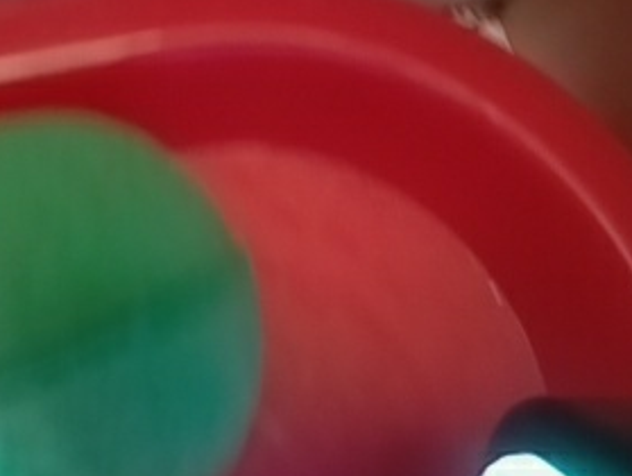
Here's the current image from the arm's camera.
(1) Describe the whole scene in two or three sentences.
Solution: A close, downward view shows the inside of a red container with a curved rim and a flat bottom. A rounded green object fills the left side, shading to teal lower down. A dark object with a bright, pale patch pokes in at the bottom right corner, and a brownish surface shows beyond the rim at the top right.
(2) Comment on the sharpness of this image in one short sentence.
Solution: The image is blurry, with soft edges throughout.
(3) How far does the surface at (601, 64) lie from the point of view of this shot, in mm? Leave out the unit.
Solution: 117
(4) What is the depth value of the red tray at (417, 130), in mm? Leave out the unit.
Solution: 106
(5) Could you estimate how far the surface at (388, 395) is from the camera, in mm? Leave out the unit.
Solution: 106
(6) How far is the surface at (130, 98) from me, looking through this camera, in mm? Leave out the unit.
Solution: 95
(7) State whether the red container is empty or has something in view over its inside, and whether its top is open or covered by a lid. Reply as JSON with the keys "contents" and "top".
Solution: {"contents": "something in view over its inside", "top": "open"}
